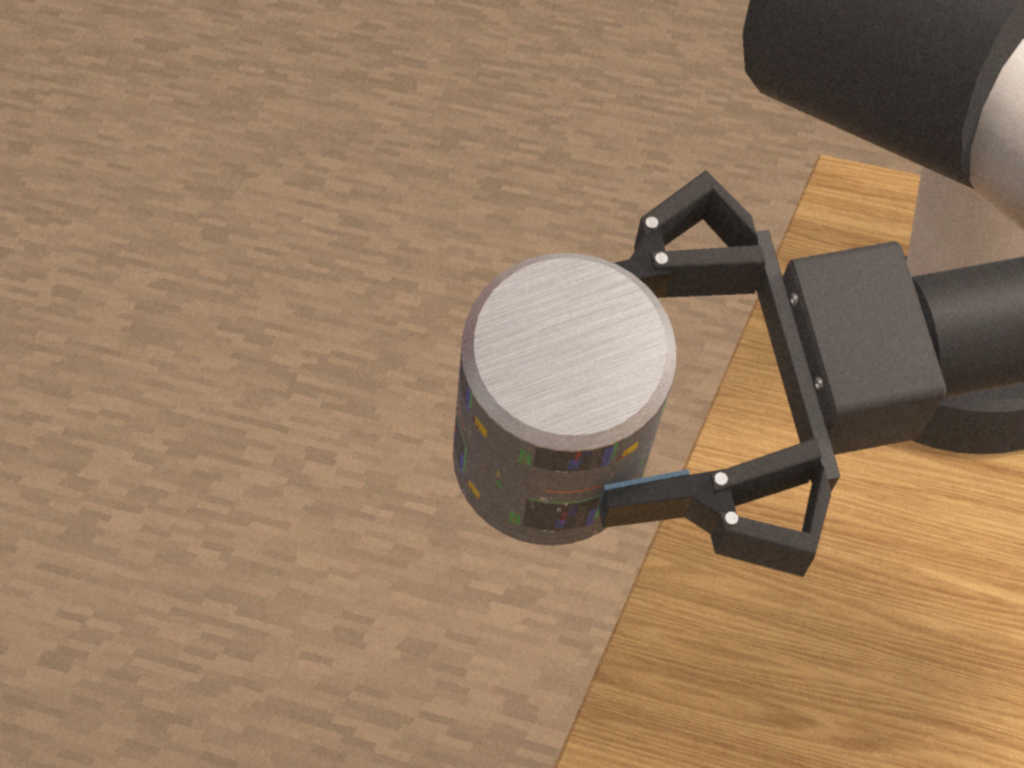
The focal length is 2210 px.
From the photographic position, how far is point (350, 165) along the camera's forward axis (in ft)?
8.975

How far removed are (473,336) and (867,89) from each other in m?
0.209

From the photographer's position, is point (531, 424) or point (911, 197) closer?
point (531, 424)

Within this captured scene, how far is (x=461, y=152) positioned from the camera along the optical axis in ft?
9.053

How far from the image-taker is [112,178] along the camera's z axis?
8.890 ft

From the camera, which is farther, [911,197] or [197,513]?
[197,513]

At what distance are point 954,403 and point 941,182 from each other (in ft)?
0.355

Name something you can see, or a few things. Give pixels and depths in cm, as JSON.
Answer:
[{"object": "can", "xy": [558, 394], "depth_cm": 74.8}]

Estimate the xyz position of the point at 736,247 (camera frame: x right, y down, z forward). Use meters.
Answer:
(0.083, -0.051, 0.819)

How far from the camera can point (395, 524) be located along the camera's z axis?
7.410ft

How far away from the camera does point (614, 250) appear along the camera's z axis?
2.610 meters

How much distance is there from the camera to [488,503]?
821 mm

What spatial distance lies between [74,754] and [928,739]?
125.1 centimetres

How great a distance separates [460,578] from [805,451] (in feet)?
4.695

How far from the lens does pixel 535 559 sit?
2.223 meters

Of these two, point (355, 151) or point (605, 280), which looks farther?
point (355, 151)

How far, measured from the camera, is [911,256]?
1059 mm

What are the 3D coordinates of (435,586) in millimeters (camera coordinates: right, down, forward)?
(-76, 201, 2193)
